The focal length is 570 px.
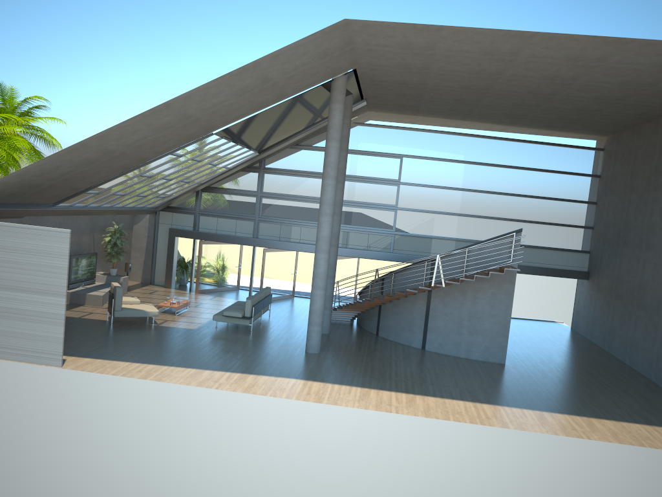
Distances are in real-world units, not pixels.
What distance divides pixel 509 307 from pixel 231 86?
906cm

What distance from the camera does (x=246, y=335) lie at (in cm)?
1561

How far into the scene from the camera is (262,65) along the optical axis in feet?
36.2

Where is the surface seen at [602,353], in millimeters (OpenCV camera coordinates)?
(8467, 3272, 17856)

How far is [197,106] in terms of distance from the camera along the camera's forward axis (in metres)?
11.9

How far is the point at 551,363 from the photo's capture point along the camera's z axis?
15.9 meters

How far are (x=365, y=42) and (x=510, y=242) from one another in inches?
261

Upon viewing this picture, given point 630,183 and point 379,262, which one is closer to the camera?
point 630,183

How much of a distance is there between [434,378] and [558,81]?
7.48 metres

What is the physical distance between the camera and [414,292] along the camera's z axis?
14.7m

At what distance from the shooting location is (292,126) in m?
17.3

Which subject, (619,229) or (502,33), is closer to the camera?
(502,33)

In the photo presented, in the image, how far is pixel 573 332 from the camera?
21.0 metres

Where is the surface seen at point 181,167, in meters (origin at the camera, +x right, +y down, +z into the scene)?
(-4.32, -2.35, 16.62)

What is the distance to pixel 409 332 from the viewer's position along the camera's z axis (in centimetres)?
1625

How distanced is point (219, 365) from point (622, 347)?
12.1m

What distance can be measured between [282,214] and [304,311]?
12.0 feet

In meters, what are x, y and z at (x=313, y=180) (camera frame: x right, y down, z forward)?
(-0.61, -2.42, 20.55)

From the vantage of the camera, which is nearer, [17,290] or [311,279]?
[17,290]

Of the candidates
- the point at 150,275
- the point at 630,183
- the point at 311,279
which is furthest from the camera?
the point at 311,279

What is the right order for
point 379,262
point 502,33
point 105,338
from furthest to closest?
point 379,262
point 105,338
point 502,33

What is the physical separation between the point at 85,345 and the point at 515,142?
50.6ft

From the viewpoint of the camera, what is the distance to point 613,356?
17.6 m
